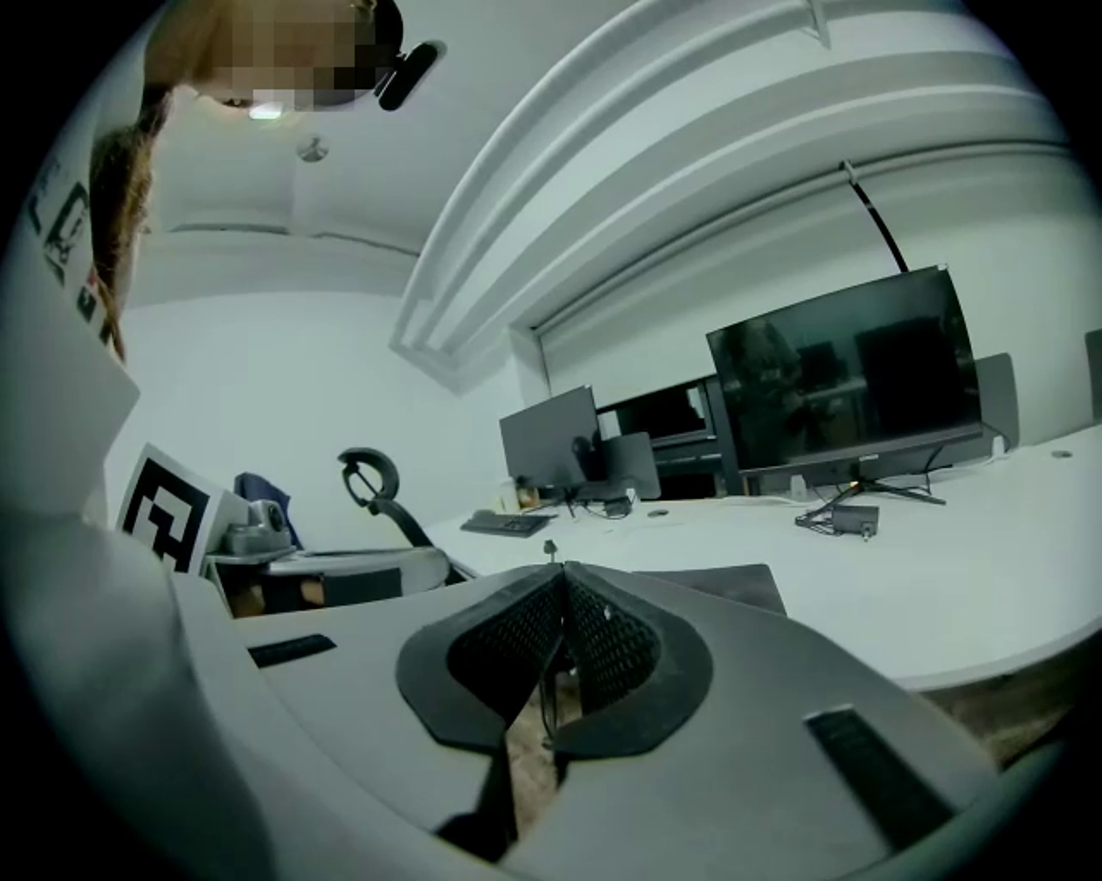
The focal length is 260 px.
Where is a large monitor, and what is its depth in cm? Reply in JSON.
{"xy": [553, 441], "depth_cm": 103.3}
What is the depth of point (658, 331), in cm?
103.9
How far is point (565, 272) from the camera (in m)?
1.09
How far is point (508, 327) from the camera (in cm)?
144.0
